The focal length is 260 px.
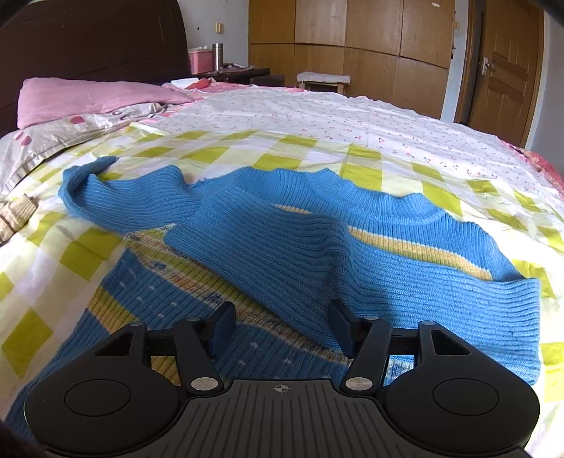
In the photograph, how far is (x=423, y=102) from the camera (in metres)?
1.669

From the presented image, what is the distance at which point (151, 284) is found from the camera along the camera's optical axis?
173mm

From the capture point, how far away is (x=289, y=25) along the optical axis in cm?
161.8

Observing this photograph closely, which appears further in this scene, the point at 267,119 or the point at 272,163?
the point at 267,119

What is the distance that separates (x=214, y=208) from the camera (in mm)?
225

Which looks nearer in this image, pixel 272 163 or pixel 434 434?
pixel 434 434

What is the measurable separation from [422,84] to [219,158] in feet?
6.729

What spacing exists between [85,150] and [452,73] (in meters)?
2.796

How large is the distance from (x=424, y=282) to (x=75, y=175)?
0.417 m

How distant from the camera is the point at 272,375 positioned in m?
0.131

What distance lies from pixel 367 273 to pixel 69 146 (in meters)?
0.700

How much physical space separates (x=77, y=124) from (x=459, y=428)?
31.77 inches

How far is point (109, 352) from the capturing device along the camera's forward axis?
0.213 ft

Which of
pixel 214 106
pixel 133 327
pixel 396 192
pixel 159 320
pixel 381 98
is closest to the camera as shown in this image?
pixel 133 327

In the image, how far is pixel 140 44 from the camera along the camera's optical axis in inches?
32.75

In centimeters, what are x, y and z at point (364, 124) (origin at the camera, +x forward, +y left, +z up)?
(57.5, -20.1, 29.1)

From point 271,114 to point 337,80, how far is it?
1351mm

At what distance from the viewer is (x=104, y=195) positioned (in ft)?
0.831

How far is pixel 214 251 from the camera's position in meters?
0.189

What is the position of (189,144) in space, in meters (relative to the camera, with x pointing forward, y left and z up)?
(0.429, 0.168, 0.178)

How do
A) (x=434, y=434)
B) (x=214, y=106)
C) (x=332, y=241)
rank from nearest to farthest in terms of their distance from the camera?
(x=434, y=434) → (x=332, y=241) → (x=214, y=106)

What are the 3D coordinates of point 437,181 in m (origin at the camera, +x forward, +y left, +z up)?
(0.348, -0.240, 0.096)

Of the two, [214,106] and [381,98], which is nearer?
[214,106]
